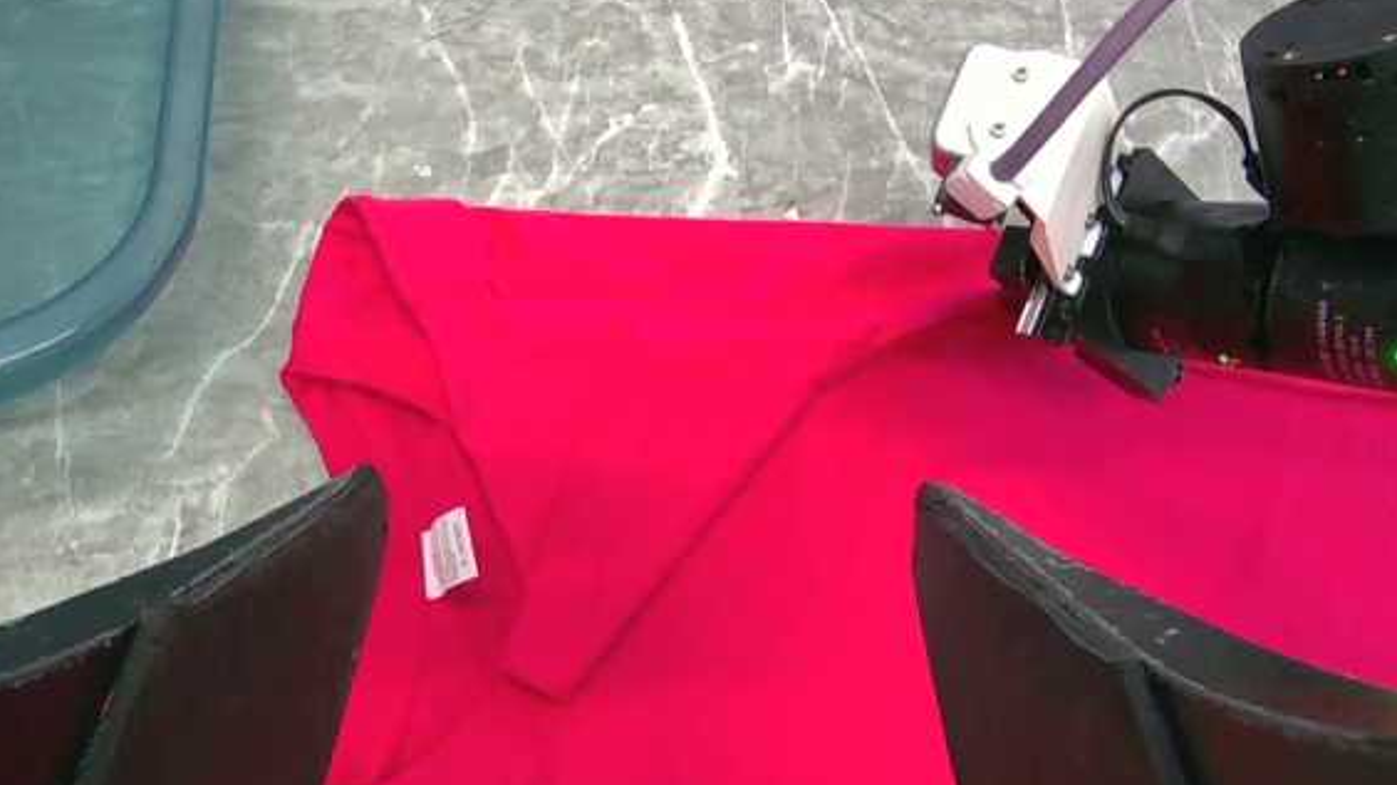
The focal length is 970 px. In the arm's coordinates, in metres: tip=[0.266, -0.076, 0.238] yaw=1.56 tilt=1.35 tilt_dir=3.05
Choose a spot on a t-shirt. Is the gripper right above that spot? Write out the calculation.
T-shirt: pixel (647, 749)
Where the gripper would land: (456, 700)
Gap right in the image ~ 0.071 m
Gap up in the image ~ -0.012 m
Image right, in the arm's axes = (cos(yaw), sin(yaw)) = (cos(1.56), sin(1.56)) = (0.011, 1.000)
Image up, in the arm's axes = (-sin(yaw), cos(yaw)) = (-1.000, 0.011)
Move = gap right * image right + gap up * image up = 0.071 * (0.011, 1.000) + (-0.012) * (-1.000, 0.011) = (0.013, 0.071) m
New position = tip + move = (0.266, -0.076) + (0.013, 0.071) = (0.279, -0.005) m
Distance to move = sqrt(0.013**2 + 0.071**2) = 0.072 m
Lined up (within 0.02 m)? 0.072 >= 0.02, so no
